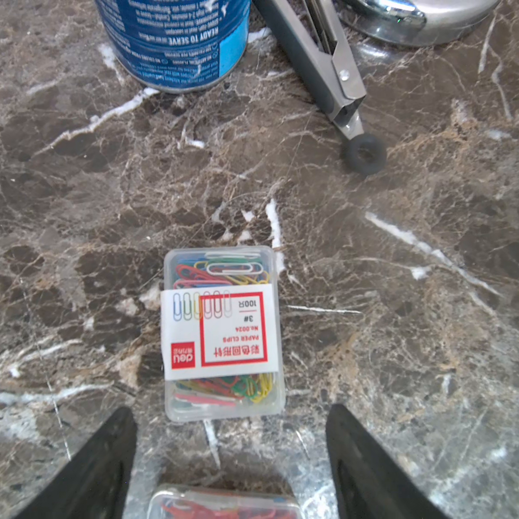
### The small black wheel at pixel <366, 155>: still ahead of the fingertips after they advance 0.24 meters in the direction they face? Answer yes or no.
no

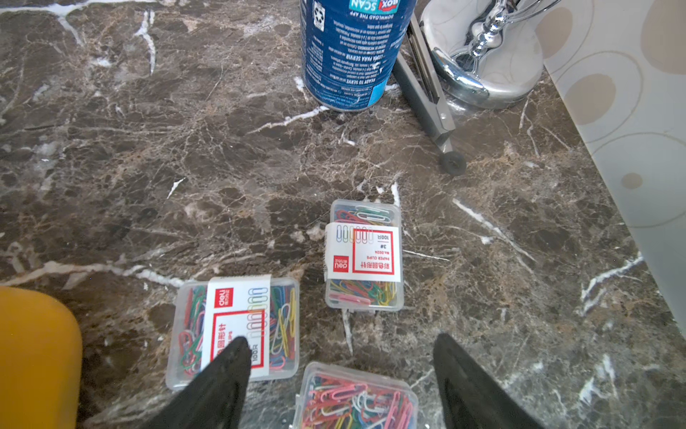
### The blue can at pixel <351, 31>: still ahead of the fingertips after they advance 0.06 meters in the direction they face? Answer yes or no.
yes

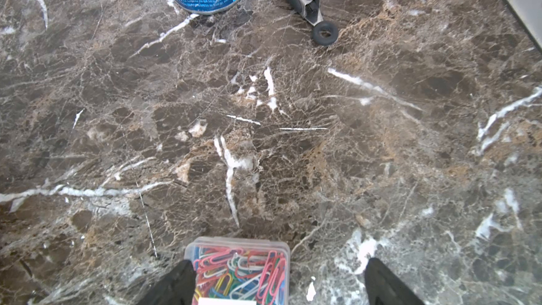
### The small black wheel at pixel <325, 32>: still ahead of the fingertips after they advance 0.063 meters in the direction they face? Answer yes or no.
yes

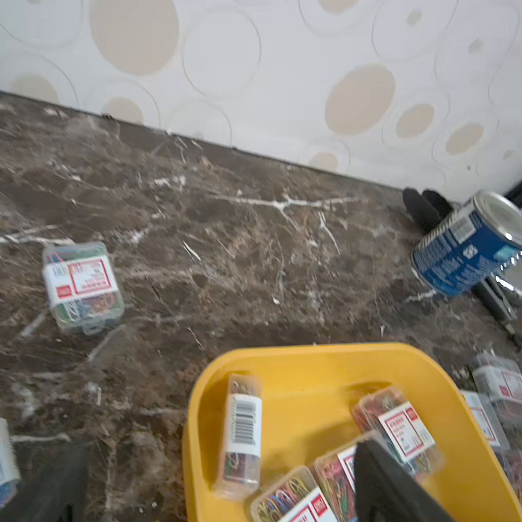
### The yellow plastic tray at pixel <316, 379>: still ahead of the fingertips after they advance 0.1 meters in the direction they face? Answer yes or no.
yes

